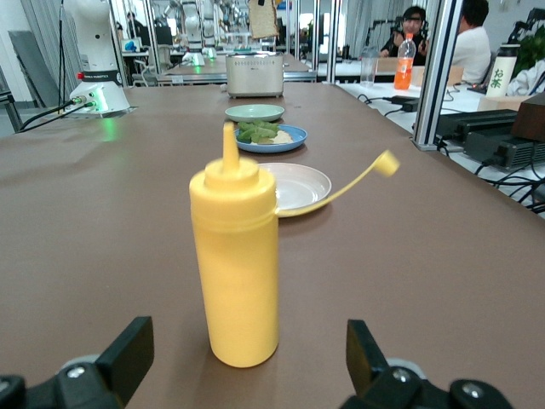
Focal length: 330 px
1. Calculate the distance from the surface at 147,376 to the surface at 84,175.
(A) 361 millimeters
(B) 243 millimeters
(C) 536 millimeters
(C) 536 millimeters
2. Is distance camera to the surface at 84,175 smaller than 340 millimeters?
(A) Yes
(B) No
(B) No
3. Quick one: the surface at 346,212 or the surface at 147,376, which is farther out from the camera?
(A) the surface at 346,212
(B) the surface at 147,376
(A) the surface at 346,212
